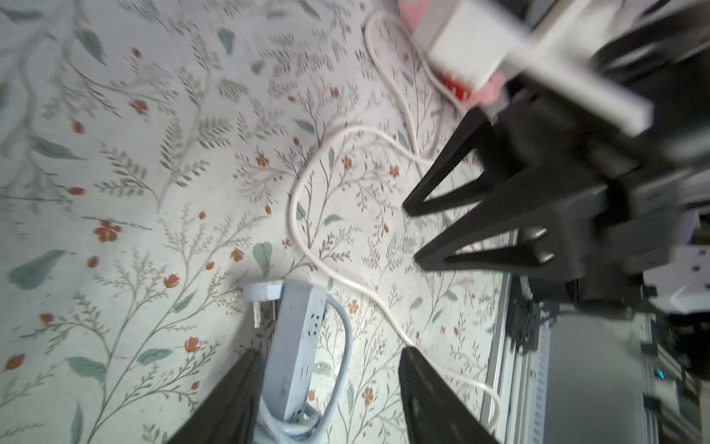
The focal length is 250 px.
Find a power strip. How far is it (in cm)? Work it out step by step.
Pixel: (301, 312)
Edges: (270, 347), (314, 356)
Size in the image = sqrt((314 - 270)^2 + (356 - 347)^2) = 45 px
Actual size: about 3.7 cm
Distance = focal length * actual size / size in the image = 250 * 3.7 / 45 = 20.6 cm
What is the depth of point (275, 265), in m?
0.244
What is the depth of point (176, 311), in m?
0.205
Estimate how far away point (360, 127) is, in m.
0.313
